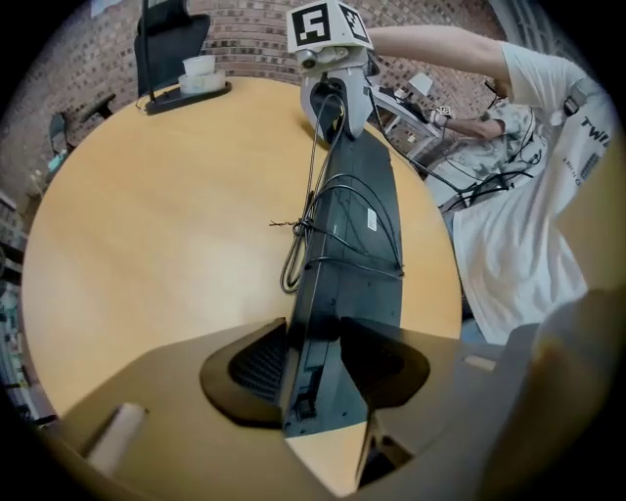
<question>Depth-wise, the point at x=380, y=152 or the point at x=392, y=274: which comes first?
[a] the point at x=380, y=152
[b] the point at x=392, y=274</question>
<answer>b</answer>
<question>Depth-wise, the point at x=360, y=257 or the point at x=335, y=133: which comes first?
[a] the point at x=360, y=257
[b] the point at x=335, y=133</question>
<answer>a</answer>
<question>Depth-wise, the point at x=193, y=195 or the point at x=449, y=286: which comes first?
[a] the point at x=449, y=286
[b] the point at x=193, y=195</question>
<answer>b</answer>
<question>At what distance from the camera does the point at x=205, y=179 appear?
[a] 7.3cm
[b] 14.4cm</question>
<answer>b</answer>
